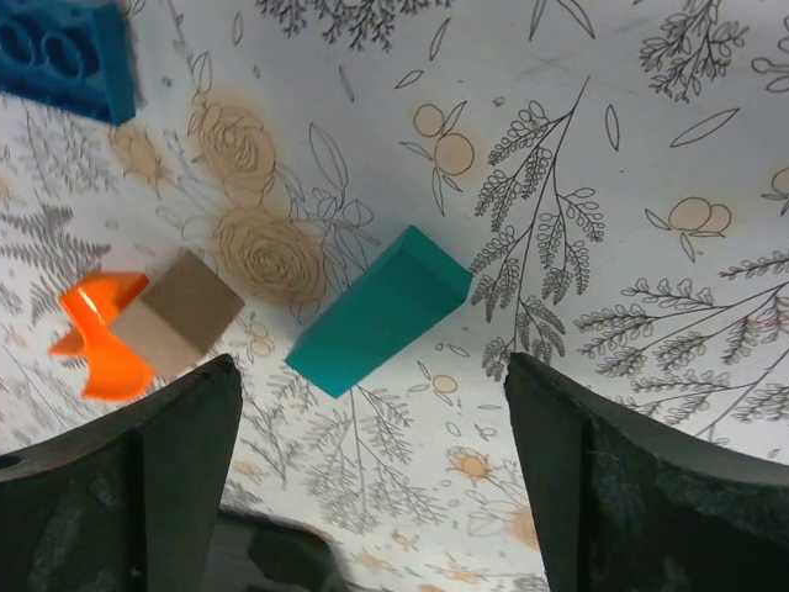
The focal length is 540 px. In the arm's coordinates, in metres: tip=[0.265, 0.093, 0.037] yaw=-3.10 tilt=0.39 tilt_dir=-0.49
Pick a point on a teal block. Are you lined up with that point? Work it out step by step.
Teal block: pixel (413, 284)
Spot straight below the gripper: (399, 316)
Gap right in the image ≈ 0.005 m
Gap up in the image ≈ 0.014 m
Image right, in the arm's axes = (cos(yaw), sin(yaw)) = (cos(-3.10), sin(-3.10)) = (-0.999, -0.042)
Image up, in the arm's axes = (-sin(yaw), cos(yaw)) = (0.042, -0.999)
Move = gap right × image right + gap up × image up = 0.005 × (-0.999, -0.042) + 0.014 × (0.042, -0.999) = (-0.004, -0.014) m
New position = tip + move = (0.265, 0.093) + (-0.004, -0.014) = (0.261, 0.079) m
Length of the move = √((-0.004)² + (-0.014)²) = 0.015 m
Lined up (within 0.02 m)? 0.015 < 0.02, so yes
